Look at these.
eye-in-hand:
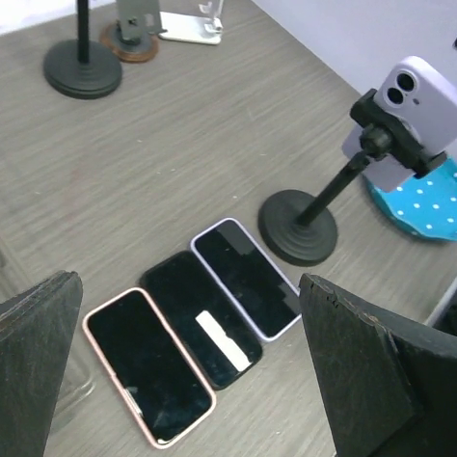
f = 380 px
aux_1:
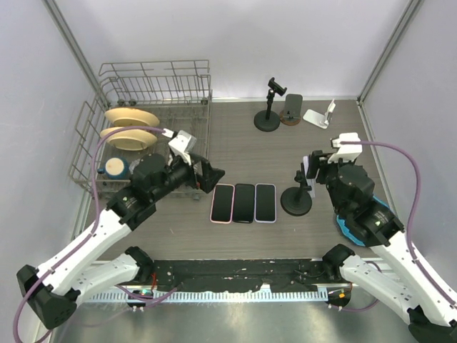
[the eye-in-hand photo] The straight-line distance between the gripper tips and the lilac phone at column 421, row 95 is 259 millimeters.
